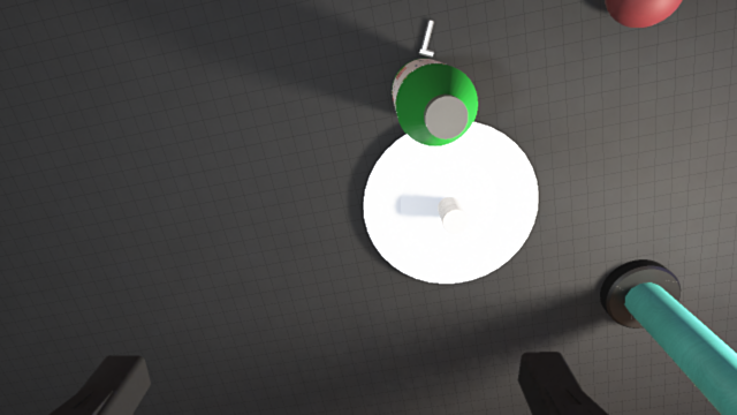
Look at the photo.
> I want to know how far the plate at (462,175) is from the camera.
51.6 centimeters.
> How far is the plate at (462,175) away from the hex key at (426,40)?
15.4 centimeters.
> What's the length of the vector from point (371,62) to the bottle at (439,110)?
19.6 centimeters.
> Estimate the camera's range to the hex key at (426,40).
46.4 centimeters.
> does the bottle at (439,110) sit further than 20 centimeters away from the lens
Yes.
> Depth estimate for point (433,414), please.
64.8 centimeters.
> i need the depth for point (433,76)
34.3 centimeters.
